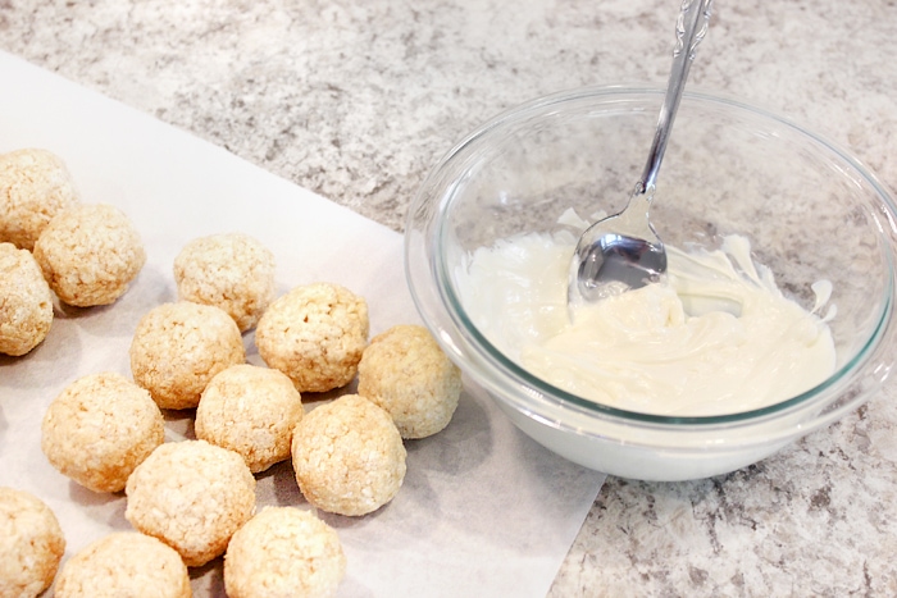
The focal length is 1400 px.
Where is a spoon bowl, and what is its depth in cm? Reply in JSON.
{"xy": [618, 254], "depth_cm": 50.4}
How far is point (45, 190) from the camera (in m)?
0.525
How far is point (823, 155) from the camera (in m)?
0.499
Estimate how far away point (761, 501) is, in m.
0.477
